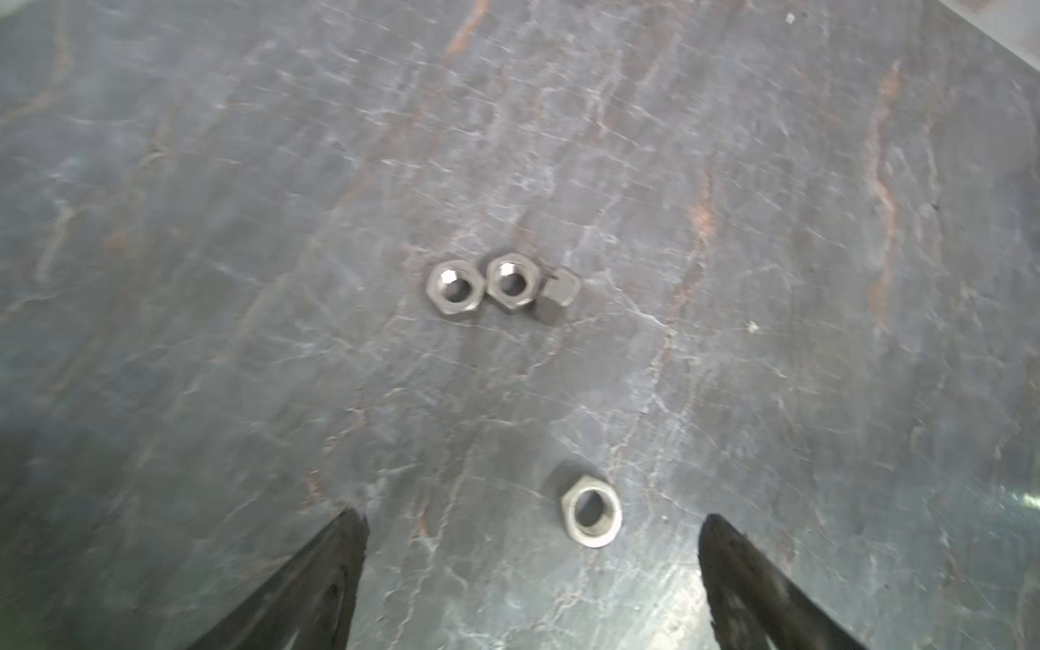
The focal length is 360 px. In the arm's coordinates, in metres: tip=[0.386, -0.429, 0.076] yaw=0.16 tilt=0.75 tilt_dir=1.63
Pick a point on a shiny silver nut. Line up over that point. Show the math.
Shiny silver nut: at (453, 285)
Going straight down, the gripper lands at: (516, 490)
Offset right in the image ≈ -0.030 m
Offset up in the image ≈ 0.084 m
Image right, in the arm's axes = (cos(yaw), sin(yaw)) = (cos(0.16), sin(0.16)) = (0.987, 0.159)
Image up, in the arm's axes = (-sin(yaw), cos(yaw)) = (-0.159, 0.987)
Move = offset right × image right + offset up × image up = -0.030 × (0.987, 0.159) + 0.084 × (-0.159, 0.987) = (-0.043, 0.078) m
Goal = tip + move = (0.386, -0.429) + (-0.043, 0.078) = (0.343, -0.351) m
Length of the move = √((-0.043)² + 0.078²) = 0.089 m
Lined up before moving (within 0.02 m)? 0.089 ≥ 0.02, so no
